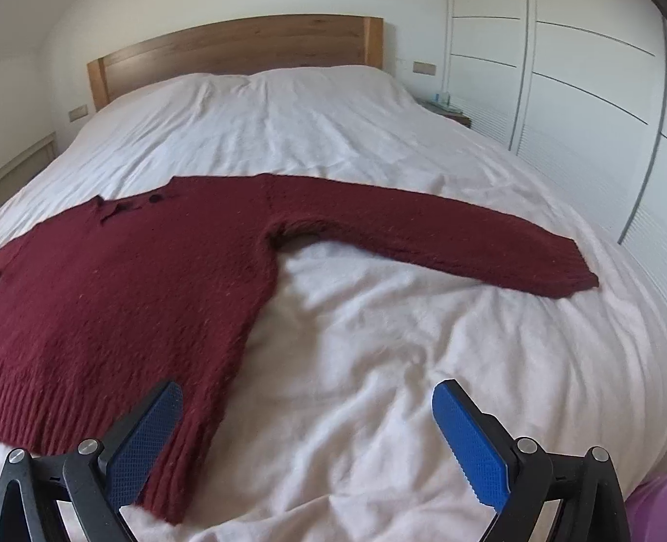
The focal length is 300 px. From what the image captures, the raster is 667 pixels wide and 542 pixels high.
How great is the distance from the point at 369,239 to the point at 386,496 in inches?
9.73

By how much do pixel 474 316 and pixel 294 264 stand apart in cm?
18.4

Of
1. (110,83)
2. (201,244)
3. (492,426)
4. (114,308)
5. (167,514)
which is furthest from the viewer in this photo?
(110,83)

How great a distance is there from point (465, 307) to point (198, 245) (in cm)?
29.0

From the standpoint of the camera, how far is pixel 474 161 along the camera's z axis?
559 millimetres

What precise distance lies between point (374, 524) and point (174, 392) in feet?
0.478

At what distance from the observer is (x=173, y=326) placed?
0.756 ft

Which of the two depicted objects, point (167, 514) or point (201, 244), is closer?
point (167, 514)

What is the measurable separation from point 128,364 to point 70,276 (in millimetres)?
181

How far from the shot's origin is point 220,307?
0.812ft

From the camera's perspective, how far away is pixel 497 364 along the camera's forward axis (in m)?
0.220

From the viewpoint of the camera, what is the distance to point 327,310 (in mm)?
259

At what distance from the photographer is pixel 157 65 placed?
3.924ft

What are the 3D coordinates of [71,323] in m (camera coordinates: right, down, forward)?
(-0.263, 0.048, 0.214)

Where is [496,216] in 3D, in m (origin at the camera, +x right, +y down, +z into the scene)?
(0.233, -0.081, 0.378)

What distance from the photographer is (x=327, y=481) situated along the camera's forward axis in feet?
0.510

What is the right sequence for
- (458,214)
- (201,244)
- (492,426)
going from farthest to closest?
(458,214) → (201,244) → (492,426)

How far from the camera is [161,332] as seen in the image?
8.84 inches

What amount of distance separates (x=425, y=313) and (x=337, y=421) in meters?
0.125

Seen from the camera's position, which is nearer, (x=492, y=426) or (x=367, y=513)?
(x=492, y=426)

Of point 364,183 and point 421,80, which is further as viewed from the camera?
point 421,80

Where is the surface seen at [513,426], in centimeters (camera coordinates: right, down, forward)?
(14.2, 11.5, 17.8)

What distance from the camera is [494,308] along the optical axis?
0.865 ft
